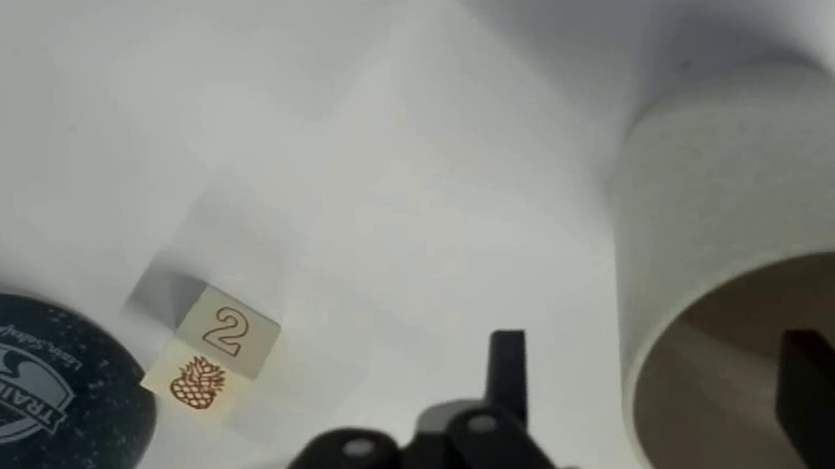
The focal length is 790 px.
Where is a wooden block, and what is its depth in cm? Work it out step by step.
Location: (213, 356)
Edges: (181, 404), (247, 307)
Span in the image = √((247 − 181)² + (404 − 307)²) = 117 px
Physical span ≈ 3.9 cm
Depth = focal length × physical span ÷ span in the image = 790 × 3.9 ÷ 117 = 26.3 cm
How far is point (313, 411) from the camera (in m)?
0.31
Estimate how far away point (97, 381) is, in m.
0.28
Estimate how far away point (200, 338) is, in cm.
25.7
